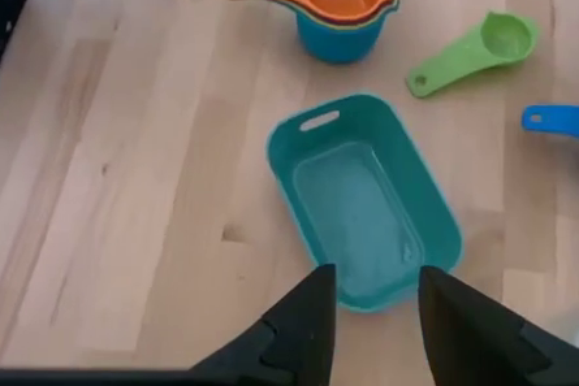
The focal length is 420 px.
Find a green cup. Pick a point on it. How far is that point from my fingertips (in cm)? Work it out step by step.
Where the fingertips would meet: at (381, 281), depth ≈ 10.9 cm
Green cup: at (476, 51), depth ≈ 38.7 cm
Ahead = object depth − fingertip depth = 38.7 − 10.9 = 27.8 cm
Right of the fingertips ≈ 11.6 cm
Down from the fingertips ≈ -16.5 cm
Straight-line distance = √(ahead² + right² + down²) = √(27.8² + 11.6² + (-16.5)²) = 34.3 cm
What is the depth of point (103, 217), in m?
0.334
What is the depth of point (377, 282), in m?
0.336
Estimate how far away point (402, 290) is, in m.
0.296
